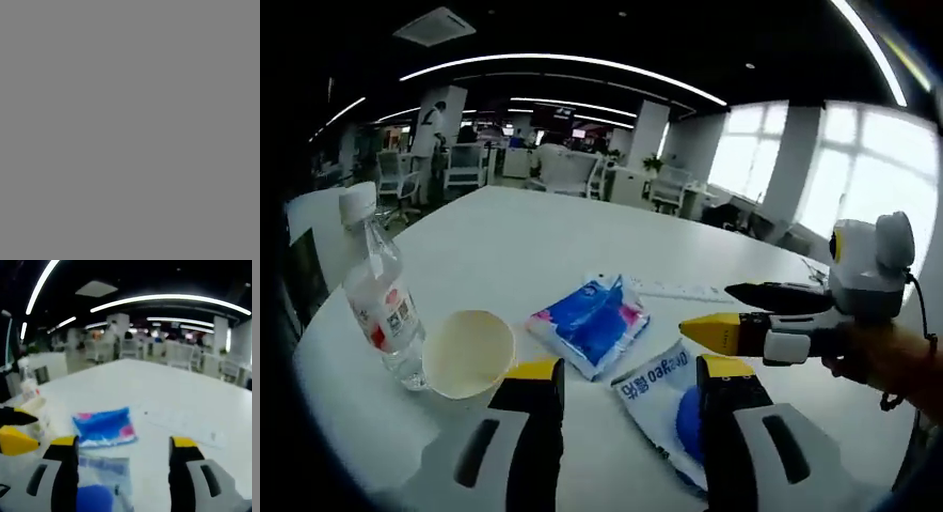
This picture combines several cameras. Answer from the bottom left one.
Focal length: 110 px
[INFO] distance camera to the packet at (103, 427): 22 cm
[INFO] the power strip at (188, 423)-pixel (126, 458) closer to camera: pixel (126, 458)
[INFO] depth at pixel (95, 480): 12 cm
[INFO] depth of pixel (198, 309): 326 cm
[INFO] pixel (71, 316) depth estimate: 394 cm
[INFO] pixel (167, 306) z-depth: 374 cm
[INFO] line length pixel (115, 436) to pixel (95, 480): 11 cm
